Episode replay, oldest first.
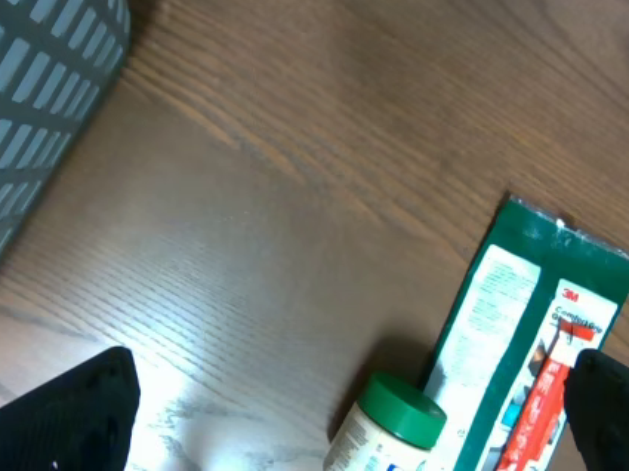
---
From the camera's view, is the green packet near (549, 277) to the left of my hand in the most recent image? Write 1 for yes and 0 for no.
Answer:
0
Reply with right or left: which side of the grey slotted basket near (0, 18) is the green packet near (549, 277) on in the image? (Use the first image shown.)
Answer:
right
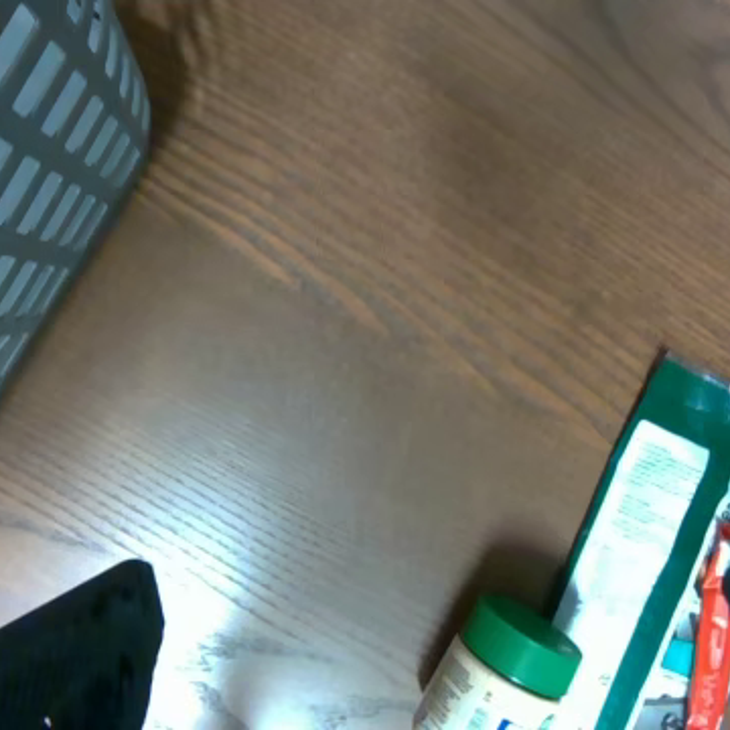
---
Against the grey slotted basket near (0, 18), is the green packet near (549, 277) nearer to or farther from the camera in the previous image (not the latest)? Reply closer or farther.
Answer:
farther
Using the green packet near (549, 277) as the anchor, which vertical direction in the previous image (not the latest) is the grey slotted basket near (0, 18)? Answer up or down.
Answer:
up
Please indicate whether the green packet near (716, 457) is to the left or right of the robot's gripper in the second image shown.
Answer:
right
